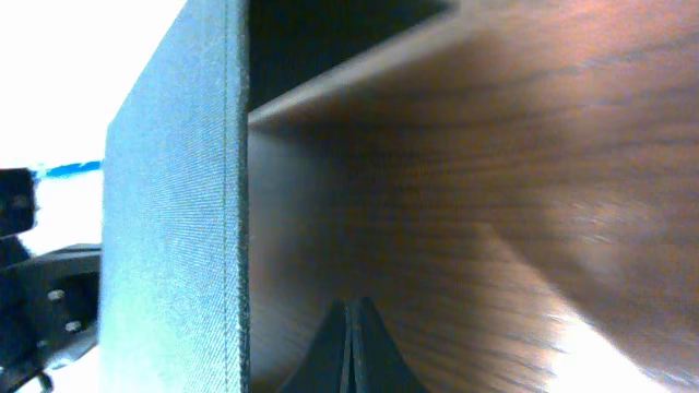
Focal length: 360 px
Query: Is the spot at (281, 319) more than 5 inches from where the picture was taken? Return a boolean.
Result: true
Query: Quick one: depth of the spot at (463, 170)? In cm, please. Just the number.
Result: 12.7
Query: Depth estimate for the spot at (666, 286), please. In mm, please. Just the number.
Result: 85
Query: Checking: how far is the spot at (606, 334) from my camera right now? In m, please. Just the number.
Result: 0.094
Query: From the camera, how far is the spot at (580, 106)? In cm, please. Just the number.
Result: 10.0
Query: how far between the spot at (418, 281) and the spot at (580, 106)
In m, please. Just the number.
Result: 0.081
